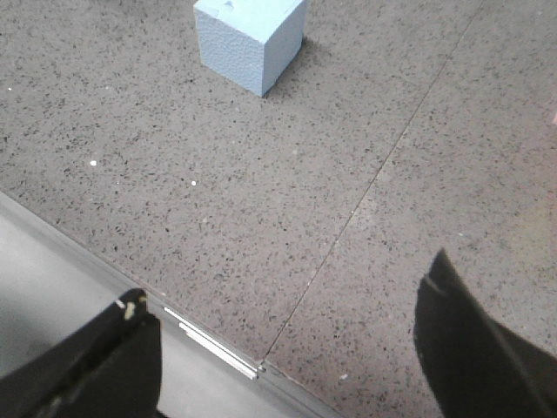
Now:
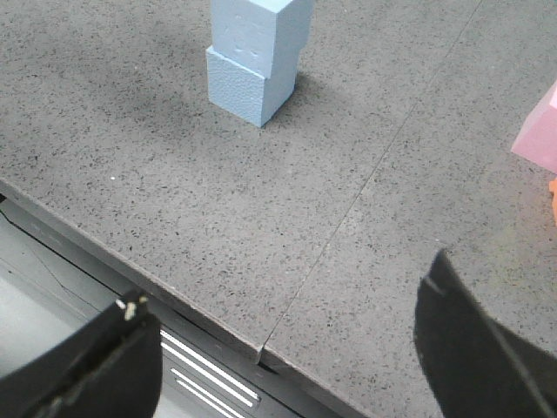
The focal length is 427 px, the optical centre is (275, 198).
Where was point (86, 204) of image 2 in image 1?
[64, 195]
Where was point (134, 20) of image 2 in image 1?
out of view
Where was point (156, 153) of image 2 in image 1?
[141, 132]
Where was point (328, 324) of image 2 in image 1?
[335, 335]
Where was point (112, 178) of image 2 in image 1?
[92, 163]
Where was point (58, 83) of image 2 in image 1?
[26, 43]
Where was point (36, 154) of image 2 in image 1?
[5, 135]
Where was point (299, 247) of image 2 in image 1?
[304, 245]
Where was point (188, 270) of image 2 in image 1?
[180, 273]
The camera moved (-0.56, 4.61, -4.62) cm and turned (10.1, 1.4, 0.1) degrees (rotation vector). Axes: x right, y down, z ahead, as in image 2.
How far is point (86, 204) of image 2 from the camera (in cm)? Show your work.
In image 1: (64, 195)
Lens distortion: small
Without the rotation = (64, 195) rotated by (-10.1, -1.4, -0.1) degrees = (48, 272)
Parallax in y = 272 - 204 = 68 px
Pixels from centre = 272 - 198 = 74 px
Depth = (focal length × move down - pixels from centre × move ahead) / parallax = (427 × 4.61 - 74 × (-4.62)) / 68 = (1968.47 - (-341.88)) / 68 = 2310.35 / 68 = 34.0 cm
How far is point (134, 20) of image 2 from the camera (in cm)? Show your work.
In image 1: out of view, so can't triangulate
Depth by eye ≈ 47.0 cm
